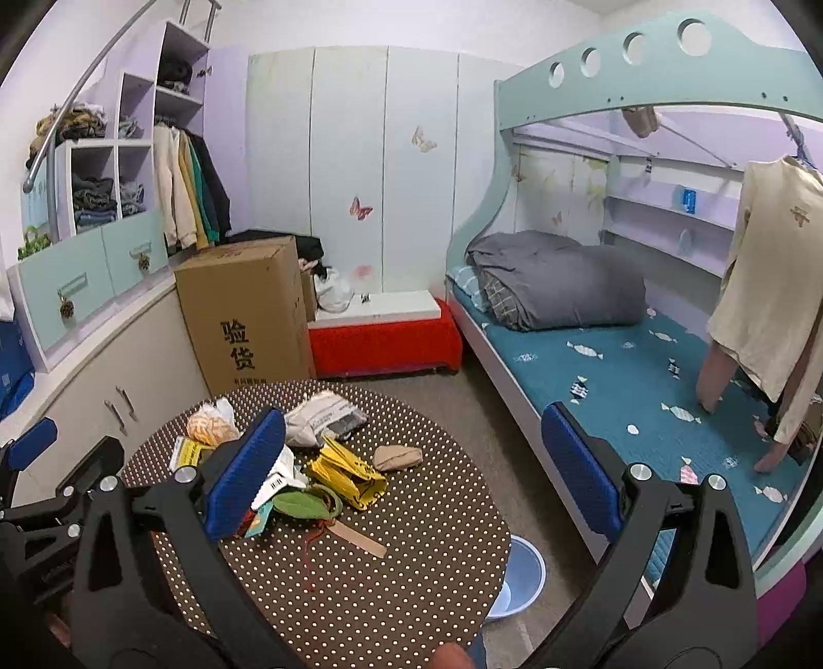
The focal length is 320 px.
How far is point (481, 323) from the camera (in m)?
1.436
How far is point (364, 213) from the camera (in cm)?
166.3
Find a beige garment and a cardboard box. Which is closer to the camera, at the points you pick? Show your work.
Beige garment: at (184, 159), depth: about 96.7 cm
Cardboard box: at (309, 298), depth: about 150.7 cm
Comparison: 96.7 < 150.7
Closer: beige garment
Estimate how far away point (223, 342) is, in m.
1.075
